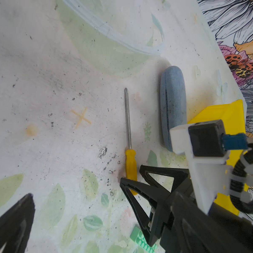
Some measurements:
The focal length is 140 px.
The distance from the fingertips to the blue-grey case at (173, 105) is 233 mm.
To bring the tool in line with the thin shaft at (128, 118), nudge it right.
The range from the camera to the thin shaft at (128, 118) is 241 mm.
